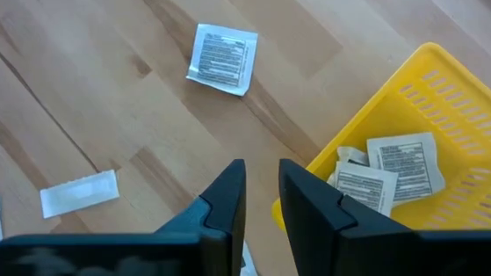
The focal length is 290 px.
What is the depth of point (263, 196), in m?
0.225
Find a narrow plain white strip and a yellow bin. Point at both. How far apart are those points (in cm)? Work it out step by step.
Narrow plain white strip: pixel (87, 192), depth: about 22.5 cm
Yellow bin: pixel (432, 99), depth: about 21.0 cm
Offset in the image plane: about 27.2 cm
Depth offset = 22.5 - 21.0 = 1.5 cm
Distance = sqrt(offset in the image plane^2 + depth offset^2) = sqrt(27.2^2 + 1.5^2) = 27.2 cm
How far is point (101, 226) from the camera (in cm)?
22.1
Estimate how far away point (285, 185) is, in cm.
9.5
